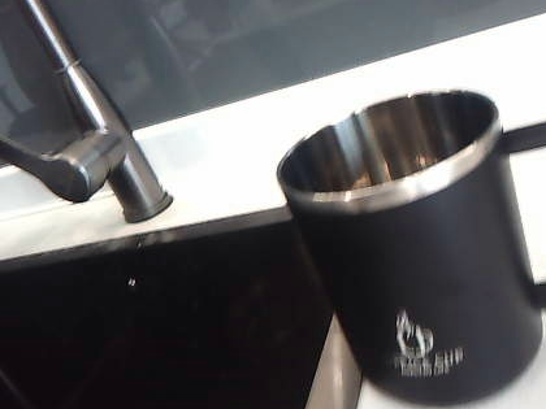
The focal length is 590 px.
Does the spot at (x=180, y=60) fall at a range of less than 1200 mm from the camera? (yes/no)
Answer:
Yes
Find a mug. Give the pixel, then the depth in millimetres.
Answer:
(x=428, y=259), 196 mm
